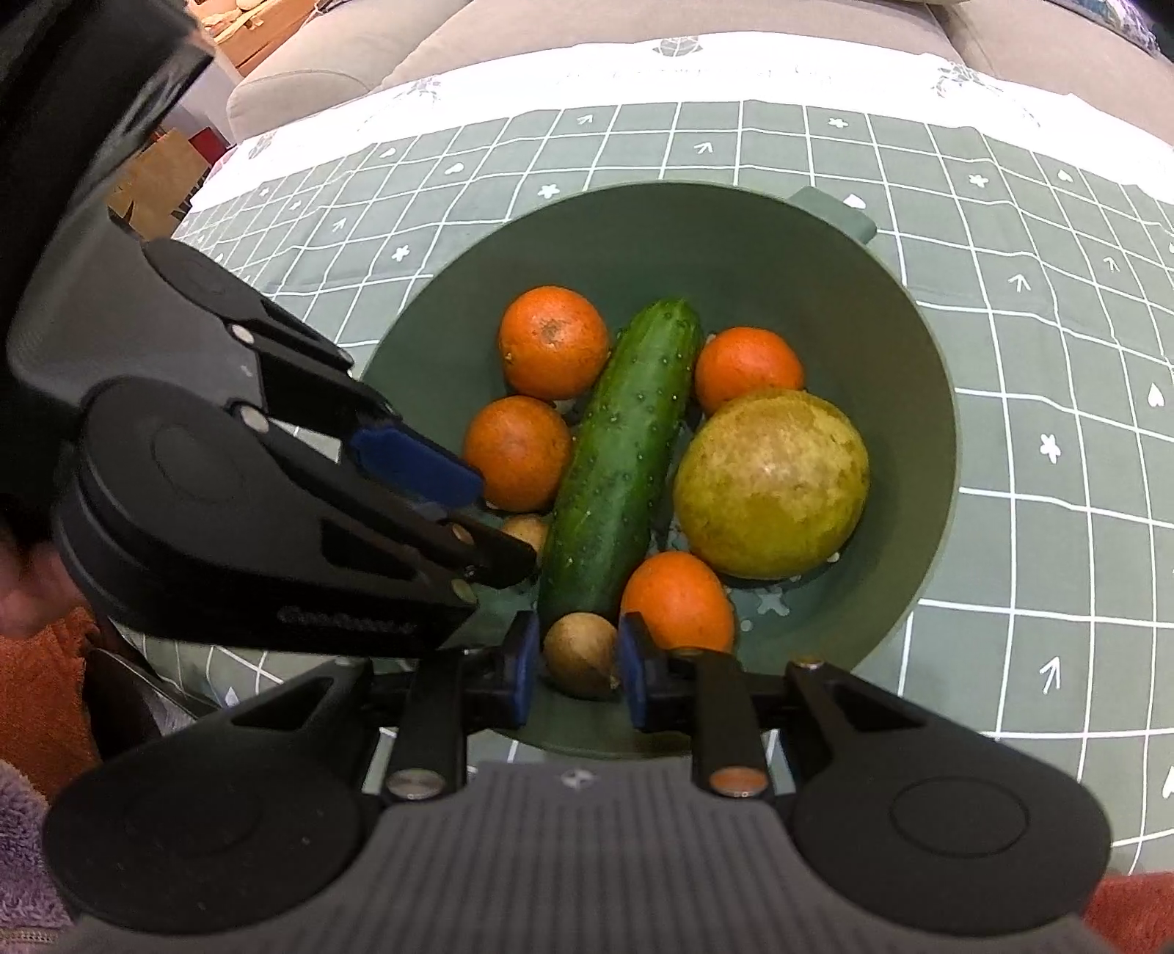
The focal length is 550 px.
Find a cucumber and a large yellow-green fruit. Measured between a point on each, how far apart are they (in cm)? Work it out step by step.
Cucumber: at (613, 485), depth ≈ 18.9 cm
Large yellow-green fruit: at (772, 481), depth ≈ 15.1 cm
Offset across the image ≈ 4.4 cm
Depth offset = 18.9 - 15.1 = 3.8 cm
Distance = √(offset across the image² + depth offset²) = √(4.4² + 3.8²) = 5.8 cm
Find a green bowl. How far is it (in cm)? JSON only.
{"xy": [748, 256], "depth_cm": 18.8}
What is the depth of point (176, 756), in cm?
4.9
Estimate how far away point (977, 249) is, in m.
0.221
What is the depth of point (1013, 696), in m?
0.152
